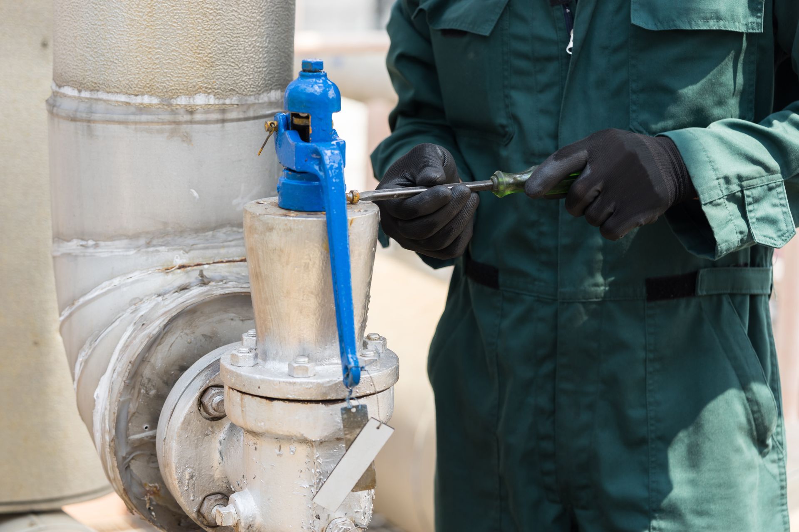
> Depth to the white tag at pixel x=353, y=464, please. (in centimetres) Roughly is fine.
Roughly 122 centimetres.
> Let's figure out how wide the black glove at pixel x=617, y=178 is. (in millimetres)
The black glove at pixel x=617, y=178: about 119 millimetres.
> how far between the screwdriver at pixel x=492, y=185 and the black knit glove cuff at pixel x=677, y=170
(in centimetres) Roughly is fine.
Approximately 20 centimetres.
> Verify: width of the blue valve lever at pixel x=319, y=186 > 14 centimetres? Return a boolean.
false
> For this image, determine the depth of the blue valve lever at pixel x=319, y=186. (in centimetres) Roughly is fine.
I'd estimate 126 centimetres.
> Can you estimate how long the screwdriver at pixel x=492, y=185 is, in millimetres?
248 millimetres.
